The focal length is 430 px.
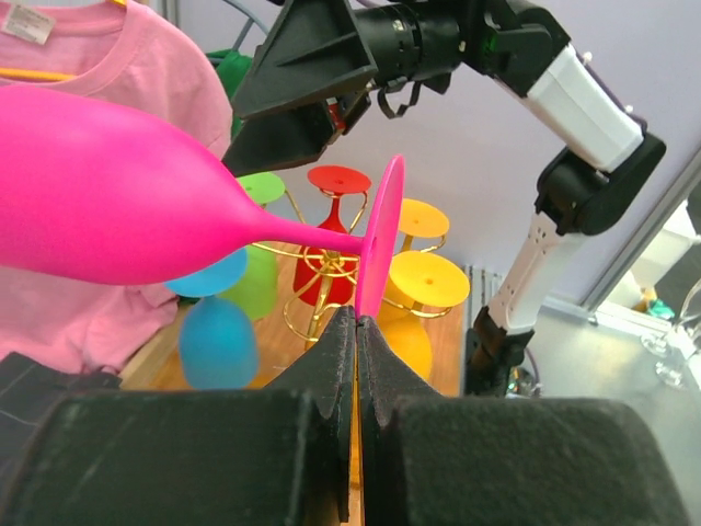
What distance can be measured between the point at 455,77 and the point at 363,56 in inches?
24.26

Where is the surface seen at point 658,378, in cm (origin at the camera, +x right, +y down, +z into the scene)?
(61.0, 22.6, 85.5)

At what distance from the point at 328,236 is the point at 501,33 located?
247mm

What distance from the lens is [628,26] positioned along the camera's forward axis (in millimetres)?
677

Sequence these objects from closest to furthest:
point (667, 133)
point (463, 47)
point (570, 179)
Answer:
point (463, 47)
point (570, 179)
point (667, 133)

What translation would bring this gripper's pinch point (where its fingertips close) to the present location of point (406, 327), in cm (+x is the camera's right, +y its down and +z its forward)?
(4.9, 4.0, 26.7)

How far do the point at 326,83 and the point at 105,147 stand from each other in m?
0.122

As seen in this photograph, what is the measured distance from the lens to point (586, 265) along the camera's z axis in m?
0.937

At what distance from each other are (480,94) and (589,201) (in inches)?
15.76

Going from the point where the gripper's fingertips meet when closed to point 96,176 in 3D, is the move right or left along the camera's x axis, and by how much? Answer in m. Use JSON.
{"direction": "left", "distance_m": 0.096}

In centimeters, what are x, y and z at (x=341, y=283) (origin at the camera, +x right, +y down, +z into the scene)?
(-2.1, 2.1, 54.8)

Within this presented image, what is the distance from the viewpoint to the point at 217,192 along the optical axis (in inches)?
6.76

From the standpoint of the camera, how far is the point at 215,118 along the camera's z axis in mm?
478

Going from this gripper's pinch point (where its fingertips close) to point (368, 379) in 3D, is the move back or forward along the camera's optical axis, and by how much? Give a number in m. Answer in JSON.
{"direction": "back", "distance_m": 0.063}

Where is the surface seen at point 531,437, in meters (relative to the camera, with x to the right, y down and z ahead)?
(0.013, 0.013, 0.032)

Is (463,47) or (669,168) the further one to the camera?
(669,168)

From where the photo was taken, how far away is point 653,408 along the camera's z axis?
0.792m

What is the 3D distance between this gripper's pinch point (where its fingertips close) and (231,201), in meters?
0.072

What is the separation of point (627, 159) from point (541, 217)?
11.9 cm

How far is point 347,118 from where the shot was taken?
1.015 feet

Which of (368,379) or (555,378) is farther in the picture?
(555,378)

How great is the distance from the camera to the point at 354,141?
2.955ft

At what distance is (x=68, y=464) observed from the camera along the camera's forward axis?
0.031 metres

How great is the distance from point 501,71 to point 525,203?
23.70 inches

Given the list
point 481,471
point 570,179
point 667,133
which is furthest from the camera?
point 667,133

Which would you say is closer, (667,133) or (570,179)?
(570,179)

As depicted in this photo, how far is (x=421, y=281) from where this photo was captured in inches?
15.16
